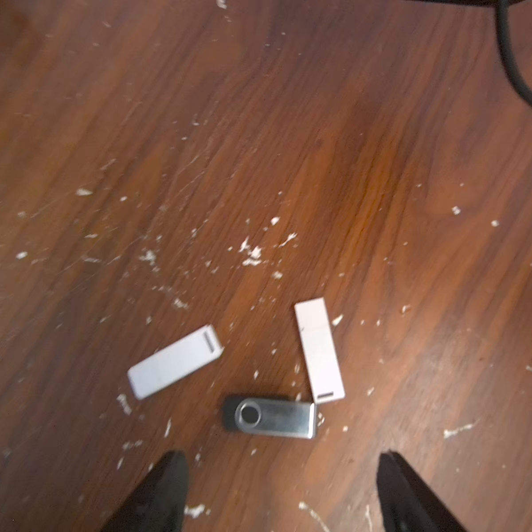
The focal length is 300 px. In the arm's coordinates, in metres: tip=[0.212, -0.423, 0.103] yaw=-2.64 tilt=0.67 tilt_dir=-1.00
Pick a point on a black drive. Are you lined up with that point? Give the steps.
Black drive: pixel (273, 417)
Spot straight below the gripper: (291, 404)
Error right in the picture: about -0.011 m
Error up in the picture: about -0.007 m
Picture right, in the arm's axes = (cos(yaw), sin(yaw)) = (cos(-2.64), sin(-2.64)) = (-0.877, -0.481)
Picture up, in the arm's axes = (-sin(yaw), cos(yaw)) = (0.481, -0.877)
Move = error right * picture right + error up * picture up = -0.011 * (-0.877, -0.481) + (-0.007) * (0.481, -0.877) = (0.006, 0.011) m
Goal = tip + move = (0.212, -0.423) + (0.006, 0.011) = (0.218, -0.412) m
Distance to move = sqrt(0.006^2 + 0.011^2) = 0.013 m
Lined up (within 0.02 m)? 0.013 < 0.02, so yes
